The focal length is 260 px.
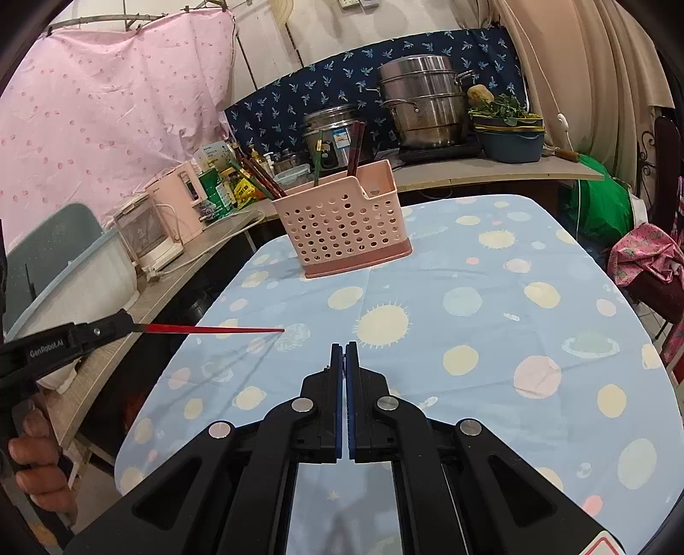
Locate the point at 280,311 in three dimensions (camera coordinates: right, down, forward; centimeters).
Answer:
(-9.7, 3.7, 39.9)

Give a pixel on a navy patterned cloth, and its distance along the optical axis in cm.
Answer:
(363, 70), 86.1 cm

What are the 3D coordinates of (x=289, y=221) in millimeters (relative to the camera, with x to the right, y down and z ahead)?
(-86, -103, 403)

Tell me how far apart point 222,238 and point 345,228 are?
0.395m

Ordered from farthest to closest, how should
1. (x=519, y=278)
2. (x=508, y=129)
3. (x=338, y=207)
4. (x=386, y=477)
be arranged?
(x=508, y=129)
(x=338, y=207)
(x=519, y=278)
(x=386, y=477)

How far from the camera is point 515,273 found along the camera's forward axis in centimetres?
29.3

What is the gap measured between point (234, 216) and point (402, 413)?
858mm

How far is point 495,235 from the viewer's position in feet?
1.236

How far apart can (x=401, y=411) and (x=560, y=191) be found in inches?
37.86

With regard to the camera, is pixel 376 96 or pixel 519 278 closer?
pixel 519 278

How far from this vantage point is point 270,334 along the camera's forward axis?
0.359 metres

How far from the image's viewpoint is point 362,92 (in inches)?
36.88

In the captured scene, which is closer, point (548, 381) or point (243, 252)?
point (548, 381)

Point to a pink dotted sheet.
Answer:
(106, 111)

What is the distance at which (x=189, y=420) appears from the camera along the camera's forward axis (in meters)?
0.263

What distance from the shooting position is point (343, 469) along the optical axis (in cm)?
18.1

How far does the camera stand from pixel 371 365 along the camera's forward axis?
0.264 meters

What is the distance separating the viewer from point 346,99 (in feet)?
3.202

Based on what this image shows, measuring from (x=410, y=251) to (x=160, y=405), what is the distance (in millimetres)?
460
